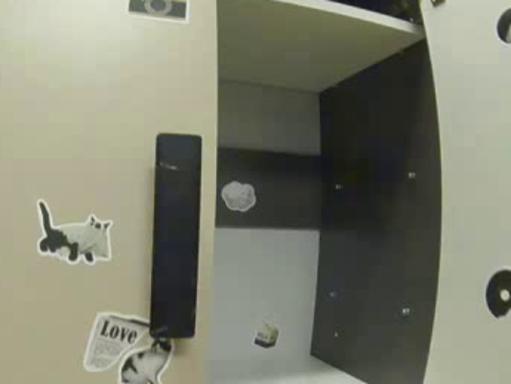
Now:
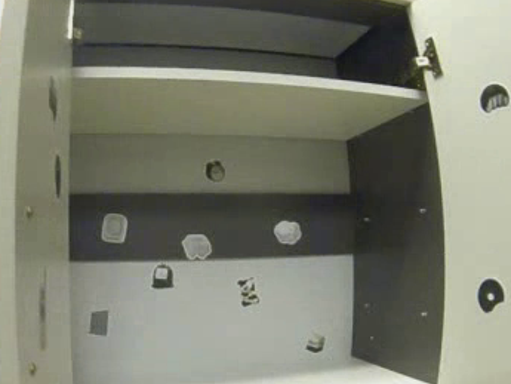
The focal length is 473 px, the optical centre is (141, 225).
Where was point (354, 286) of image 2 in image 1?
[319, 270]
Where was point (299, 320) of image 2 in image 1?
[249, 307]
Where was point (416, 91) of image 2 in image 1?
[410, 23]
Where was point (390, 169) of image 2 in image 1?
[369, 124]
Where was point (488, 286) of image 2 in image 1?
[501, 280]
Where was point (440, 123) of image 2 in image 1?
[440, 62]
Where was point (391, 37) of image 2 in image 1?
out of view
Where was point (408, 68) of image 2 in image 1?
out of view
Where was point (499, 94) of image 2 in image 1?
out of view
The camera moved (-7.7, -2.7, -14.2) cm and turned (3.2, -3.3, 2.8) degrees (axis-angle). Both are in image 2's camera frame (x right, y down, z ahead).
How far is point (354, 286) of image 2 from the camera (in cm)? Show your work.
In image 1: (319, 270)
Lens distortion: too large to triangulate
Estimated depth: about 77.7 cm
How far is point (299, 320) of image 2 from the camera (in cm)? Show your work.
In image 1: (249, 307)
Lens distortion: too large to triangulate
Estimated depth: about 77.5 cm
